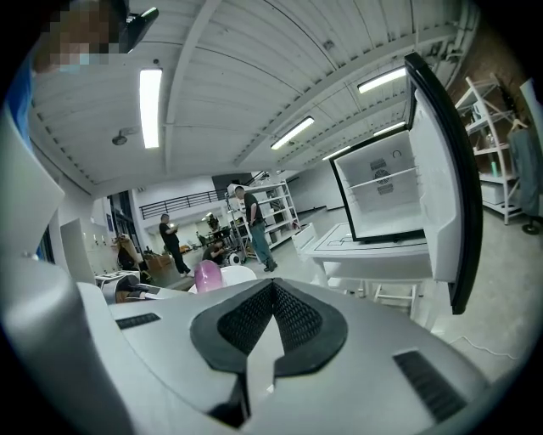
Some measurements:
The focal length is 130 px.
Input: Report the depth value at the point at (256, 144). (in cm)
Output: I'd estimate 290.6 centimeters.
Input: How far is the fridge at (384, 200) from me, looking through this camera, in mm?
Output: 611 millimeters from the camera.
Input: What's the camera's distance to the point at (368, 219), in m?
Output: Looks like 0.696 meters.
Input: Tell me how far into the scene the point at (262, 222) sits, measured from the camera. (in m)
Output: Estimated at 2.455 meters.
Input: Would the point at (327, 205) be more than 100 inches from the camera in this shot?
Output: yes
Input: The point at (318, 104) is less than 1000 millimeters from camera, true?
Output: no
